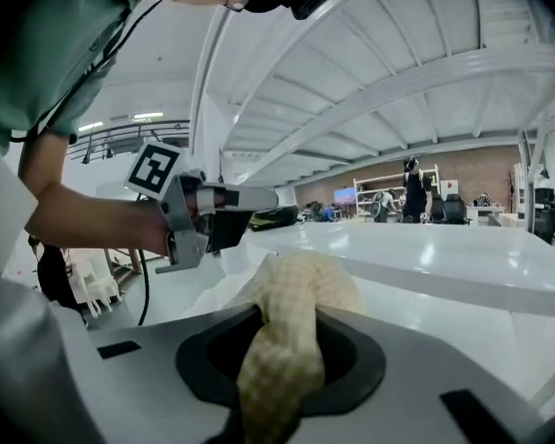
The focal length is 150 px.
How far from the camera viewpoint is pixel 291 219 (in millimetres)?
1285

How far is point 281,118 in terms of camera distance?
39.34 inches

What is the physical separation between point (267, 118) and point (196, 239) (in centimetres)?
111.9

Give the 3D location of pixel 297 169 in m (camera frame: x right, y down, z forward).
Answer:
(0.134, -0.353, 0.971)

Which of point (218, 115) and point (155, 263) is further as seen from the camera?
point (155, 263)

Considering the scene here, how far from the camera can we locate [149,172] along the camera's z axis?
137 mm

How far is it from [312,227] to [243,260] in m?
0.866

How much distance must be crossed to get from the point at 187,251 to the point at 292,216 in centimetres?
115.1

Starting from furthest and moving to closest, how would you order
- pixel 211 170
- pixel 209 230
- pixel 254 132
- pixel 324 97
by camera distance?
pixel 211 170 → pixel 254 132 → pixel 324 97 → pixel 209 230

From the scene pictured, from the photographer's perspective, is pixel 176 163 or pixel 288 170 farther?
pixel 288 170

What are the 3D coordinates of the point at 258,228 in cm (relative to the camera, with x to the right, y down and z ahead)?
(-16.3, 5.8, 125.0)

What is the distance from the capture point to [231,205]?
18.2 cm

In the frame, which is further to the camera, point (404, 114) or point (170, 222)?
point (404, 114)

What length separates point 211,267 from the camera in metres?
2.967

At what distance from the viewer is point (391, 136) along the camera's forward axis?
1.604 ft

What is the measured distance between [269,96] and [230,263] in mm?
1441

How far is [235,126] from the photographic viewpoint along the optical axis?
3.211 ft

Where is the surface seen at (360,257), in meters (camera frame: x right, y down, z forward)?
(0.229, 0.098, 0.375)

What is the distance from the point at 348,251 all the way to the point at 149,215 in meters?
0.488

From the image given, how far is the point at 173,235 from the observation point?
0.165 metres

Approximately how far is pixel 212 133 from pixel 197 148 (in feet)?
6.340

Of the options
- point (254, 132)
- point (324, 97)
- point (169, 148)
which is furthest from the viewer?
point (254, 132)

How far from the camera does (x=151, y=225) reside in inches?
6.27
